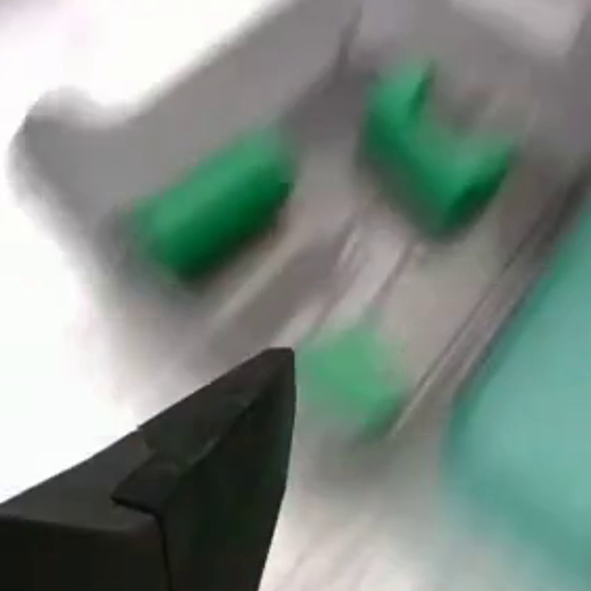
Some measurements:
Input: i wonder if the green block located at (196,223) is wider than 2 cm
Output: yes
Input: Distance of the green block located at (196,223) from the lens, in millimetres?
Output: approximately 229 mm
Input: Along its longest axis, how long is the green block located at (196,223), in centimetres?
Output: approximately 6.3 cm
